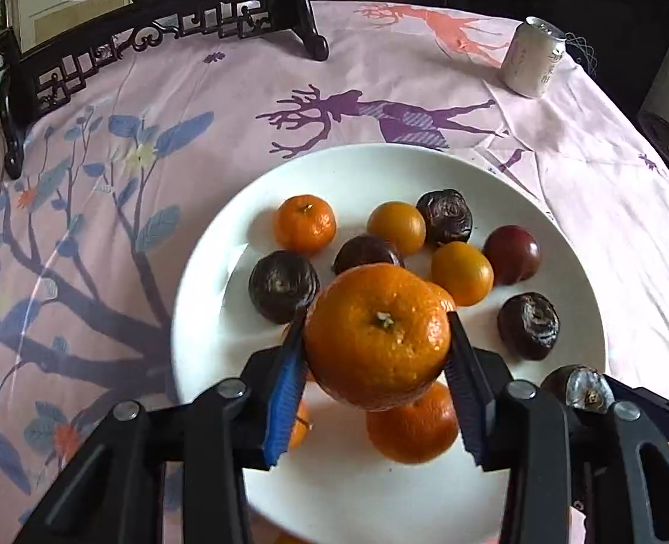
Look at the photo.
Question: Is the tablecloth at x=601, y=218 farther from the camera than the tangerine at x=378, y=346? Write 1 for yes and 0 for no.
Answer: 1

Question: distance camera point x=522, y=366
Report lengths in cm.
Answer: 20 centimetres

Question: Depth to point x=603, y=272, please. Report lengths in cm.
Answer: 24 centimetres

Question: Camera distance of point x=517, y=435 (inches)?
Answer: 3 inches

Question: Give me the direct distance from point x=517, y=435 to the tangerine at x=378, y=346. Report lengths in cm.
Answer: 4 centimetres

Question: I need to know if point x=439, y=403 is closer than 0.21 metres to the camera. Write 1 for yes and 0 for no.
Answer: 1

